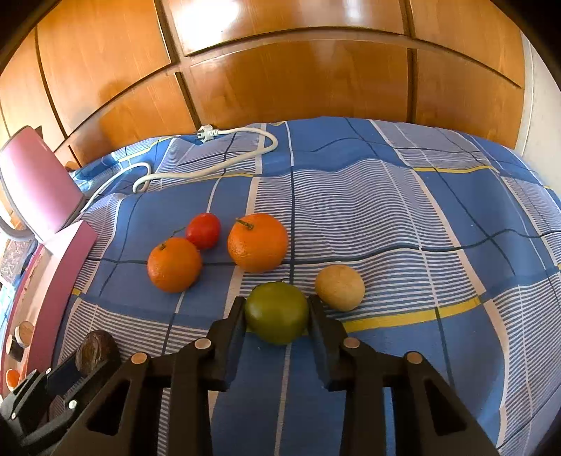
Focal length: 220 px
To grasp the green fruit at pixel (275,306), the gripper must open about 3.1 centimeters.
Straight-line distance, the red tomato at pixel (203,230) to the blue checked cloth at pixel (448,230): 19.4 centimeters.
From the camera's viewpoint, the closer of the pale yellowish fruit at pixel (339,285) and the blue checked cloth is the pale yellowish fruit.
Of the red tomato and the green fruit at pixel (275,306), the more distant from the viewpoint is the red tomato.
